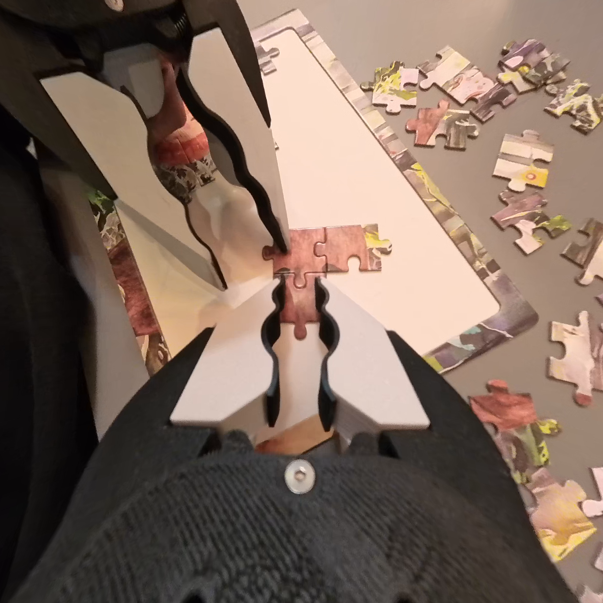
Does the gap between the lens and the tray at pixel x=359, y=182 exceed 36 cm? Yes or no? No
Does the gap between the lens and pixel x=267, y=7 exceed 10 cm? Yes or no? Yes
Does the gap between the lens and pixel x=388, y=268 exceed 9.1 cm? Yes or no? Yes
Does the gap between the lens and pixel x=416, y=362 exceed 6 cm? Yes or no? Yes
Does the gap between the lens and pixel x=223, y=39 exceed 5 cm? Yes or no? Yes
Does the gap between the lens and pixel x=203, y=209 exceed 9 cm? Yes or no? Yes
